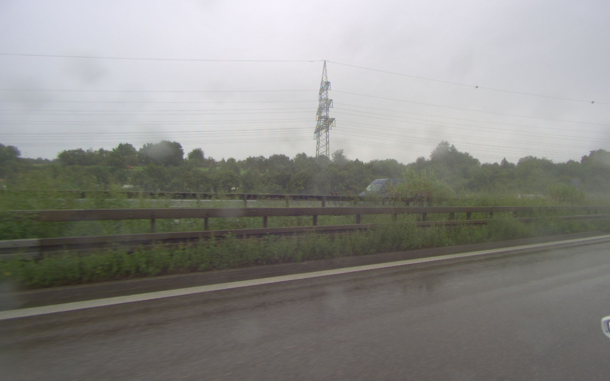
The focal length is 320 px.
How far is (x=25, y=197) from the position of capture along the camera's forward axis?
5.76m

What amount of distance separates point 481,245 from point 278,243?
7118 mm

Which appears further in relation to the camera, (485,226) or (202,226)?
(485,226)

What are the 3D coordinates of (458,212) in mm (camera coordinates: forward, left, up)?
(10988, -5326, -742)

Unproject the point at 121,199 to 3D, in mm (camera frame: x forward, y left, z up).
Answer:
(6628, 3785, -186)

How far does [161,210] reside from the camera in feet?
19.3

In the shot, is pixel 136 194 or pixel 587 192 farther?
pixel 587 192

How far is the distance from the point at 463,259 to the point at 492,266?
1830mm

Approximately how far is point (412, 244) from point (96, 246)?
7111 mm

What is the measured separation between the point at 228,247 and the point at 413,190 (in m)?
8.16

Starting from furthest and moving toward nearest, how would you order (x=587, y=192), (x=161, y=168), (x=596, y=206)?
(x=161, y=168) > (x=587, y=192) > (x=596, y=206)

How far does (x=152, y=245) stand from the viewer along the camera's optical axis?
18.1 ft

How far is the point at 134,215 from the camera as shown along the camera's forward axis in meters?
5.83

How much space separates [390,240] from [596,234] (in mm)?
10152

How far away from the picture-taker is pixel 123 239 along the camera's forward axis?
533 centimetres

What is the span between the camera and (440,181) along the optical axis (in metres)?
12.3

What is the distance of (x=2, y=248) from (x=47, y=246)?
51 centimetres

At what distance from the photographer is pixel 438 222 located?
30.5 feet

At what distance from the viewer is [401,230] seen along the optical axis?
8.35 metres

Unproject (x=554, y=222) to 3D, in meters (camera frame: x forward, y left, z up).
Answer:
(12.78, -10.12, -1.25)

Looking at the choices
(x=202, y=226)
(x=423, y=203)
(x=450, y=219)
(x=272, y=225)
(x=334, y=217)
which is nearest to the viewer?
(x=202, y=226)

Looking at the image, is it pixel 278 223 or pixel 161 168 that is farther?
pixel 161 168

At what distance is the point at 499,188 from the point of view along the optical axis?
1396 centimetres
